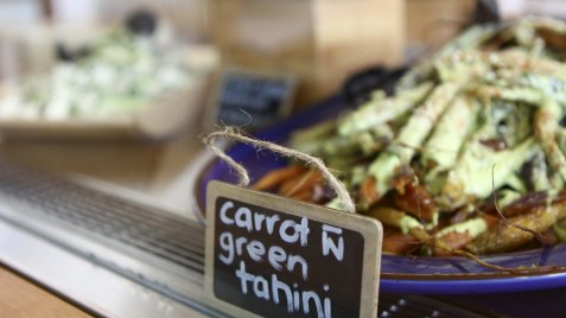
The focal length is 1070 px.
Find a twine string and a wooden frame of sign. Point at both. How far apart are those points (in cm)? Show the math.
Twine string: at (278, 151), depth ≈ 49.4 cm
Wooden frame of sign: at (294, 272), depth ≈ 50.5 cm
Difference in the image plane ≈ 5.7 cm
Depth difference = 50.5 - 49.4 = 1.1 cm
Straight-line distance = sqrt(difference in the image plane^2 + depth difference^2) = sqrt(5.7^2 + 1.1^2) = 5.8 cm
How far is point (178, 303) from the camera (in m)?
0.574
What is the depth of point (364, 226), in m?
0.474
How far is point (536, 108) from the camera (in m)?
0.669
